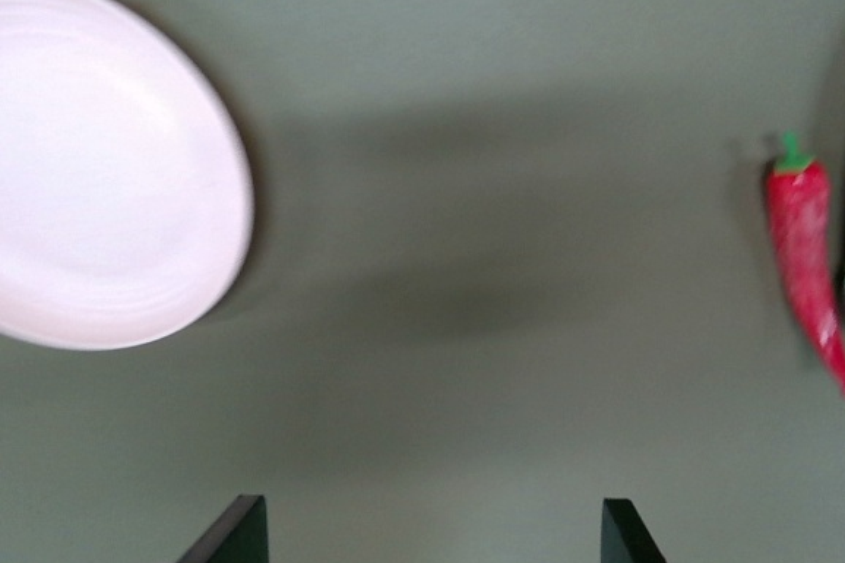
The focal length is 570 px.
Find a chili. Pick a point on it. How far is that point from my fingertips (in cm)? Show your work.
Where the fingertips would meet: pixel (436, 510), depth ~ 16.4 cm
Chili: pixel (807, 271), depth ~ 35.6 cm
Forward = object depth - fingertip depth = 35.6 - 16.4 = 19.2 cm
Right of the fingertips ~ 22.3 cm
Down from the fingertips ~ -7.8 cm
Total distance = sqrt(forward**2 + right**2 + down**2) = sqrt(19.2**2 + 22.3**2 + (-7.8)**2) = 30.4 cm
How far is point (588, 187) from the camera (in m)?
0.34
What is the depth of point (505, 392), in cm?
39.7
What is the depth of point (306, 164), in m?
0.32
